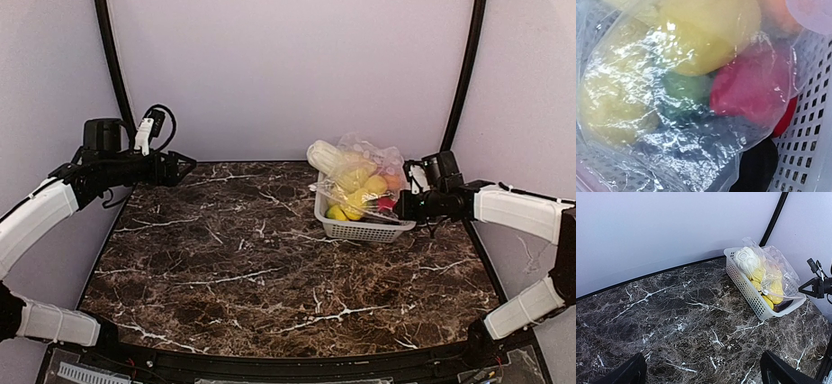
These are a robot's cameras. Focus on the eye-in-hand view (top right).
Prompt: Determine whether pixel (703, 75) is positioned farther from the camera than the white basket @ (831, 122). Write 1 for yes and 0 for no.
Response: 1

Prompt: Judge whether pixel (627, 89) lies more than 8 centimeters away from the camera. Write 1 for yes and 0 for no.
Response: 1

